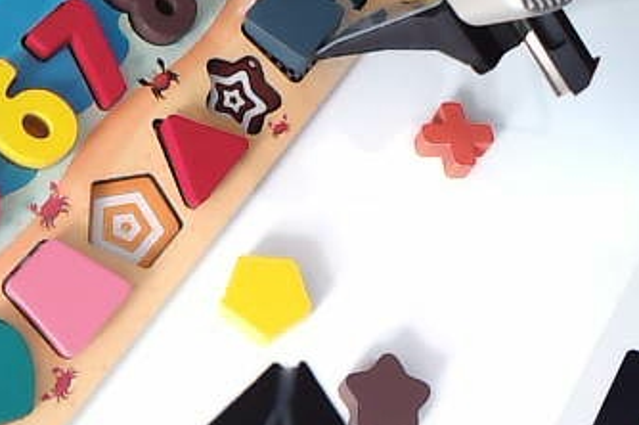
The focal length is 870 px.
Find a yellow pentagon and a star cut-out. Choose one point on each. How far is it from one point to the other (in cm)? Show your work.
Yellow pentagon: pixel (268, 303), depth ~ 39.2 cm
Star cut-out: pixel (383, 399), depth ~ 38.9 cm
Gap in the image plane ~ 6.7 cm
Depth gap = 39.2 - 38.9 = 0.3 cm
Straight-line distance = sqrt(gap in the image plane**2 + depth gap**2) = sqrt(6.7**2 + 0.3**2) = 6.7 cm
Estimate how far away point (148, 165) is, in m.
0.396
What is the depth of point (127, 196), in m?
0.388
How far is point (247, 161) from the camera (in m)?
0.421
